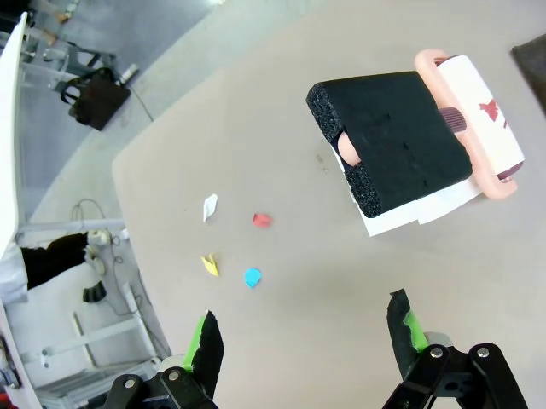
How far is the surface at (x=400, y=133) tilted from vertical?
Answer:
48°
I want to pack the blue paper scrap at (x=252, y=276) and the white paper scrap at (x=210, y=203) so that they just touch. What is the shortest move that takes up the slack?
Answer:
81 millimeters
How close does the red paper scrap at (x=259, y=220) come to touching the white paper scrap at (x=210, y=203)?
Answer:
54 millimeters
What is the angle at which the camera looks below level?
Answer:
65°
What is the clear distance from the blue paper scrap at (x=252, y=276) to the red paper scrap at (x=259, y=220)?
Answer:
47 millimeters
